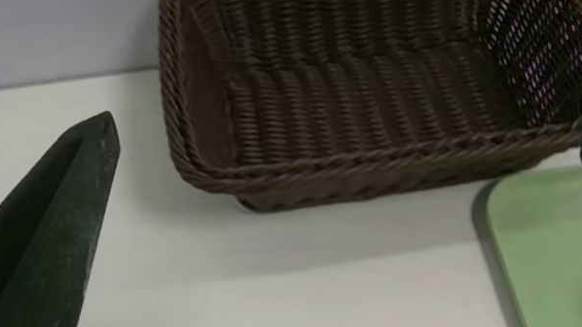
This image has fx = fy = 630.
1. Estimate how far the point at (450, 282) lies from the point at (327, 83) in the physical scene. Give it in cm.
19 centimetres
2. Depth reading at the point at (450, 282) in cm?
43 centimetres
3. Tell me the distance from the viewpoint to the point at (16, 314). Give it in cm.
8 centimetres
4. I'd like the distance from the camera to the point at (123, 70). Give it in cm.
56 centimetres
5. what is distance between the point at (123, 70) and the point at (16, 314)
Give it in cm.
51 centimetres
6. how far between the point at (71, 118) and the point at (542, 41)
Give it in cm.
39 centimetres
